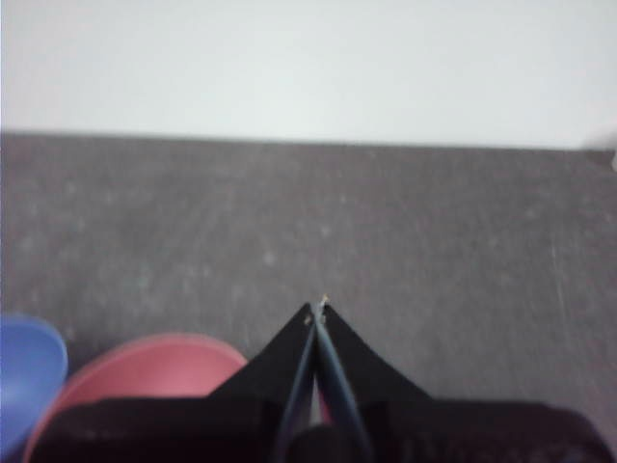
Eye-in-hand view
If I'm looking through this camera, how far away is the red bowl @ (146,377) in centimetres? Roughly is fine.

34

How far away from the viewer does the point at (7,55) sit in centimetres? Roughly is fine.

77

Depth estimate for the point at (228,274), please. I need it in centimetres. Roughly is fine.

51

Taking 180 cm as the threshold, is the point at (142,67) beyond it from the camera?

No

